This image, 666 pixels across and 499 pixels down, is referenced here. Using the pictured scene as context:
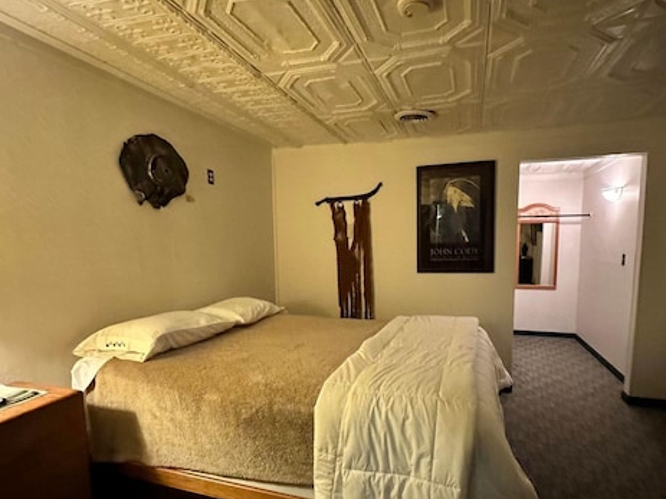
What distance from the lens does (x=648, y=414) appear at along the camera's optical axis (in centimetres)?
263

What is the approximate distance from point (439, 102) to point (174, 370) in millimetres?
2304

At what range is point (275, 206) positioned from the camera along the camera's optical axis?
395 centimetres

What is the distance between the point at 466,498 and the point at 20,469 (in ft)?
5.18

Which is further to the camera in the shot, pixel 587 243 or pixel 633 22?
pixel 587 243

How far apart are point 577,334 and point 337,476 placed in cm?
481

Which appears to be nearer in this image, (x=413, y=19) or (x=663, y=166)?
(x=413, y=19)

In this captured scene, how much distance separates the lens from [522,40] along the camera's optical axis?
1.78m

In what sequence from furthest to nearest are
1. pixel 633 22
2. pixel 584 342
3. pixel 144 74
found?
pixel 584 342, pixel 144 74, pixel 633 22

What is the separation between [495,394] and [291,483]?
3.15 ft

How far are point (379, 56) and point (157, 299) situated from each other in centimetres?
201

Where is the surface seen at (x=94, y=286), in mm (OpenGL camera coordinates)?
(-1317, -223, -2151)

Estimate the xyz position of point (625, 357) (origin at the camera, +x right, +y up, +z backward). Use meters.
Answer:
(2.78, -1.03, -3.26)

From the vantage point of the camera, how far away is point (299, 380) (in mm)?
1598

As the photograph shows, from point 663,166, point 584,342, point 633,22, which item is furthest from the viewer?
point 584,342

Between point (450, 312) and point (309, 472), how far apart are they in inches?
92.1

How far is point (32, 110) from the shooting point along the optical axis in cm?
195

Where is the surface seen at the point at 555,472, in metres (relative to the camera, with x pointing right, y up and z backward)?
(1.31, -1.31, -1.97)

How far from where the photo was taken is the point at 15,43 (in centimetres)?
190

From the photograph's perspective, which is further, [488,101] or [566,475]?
[488,101]

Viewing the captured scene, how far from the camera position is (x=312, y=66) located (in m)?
2.14

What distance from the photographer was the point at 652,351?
277 centimetres

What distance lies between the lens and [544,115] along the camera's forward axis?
2.77m
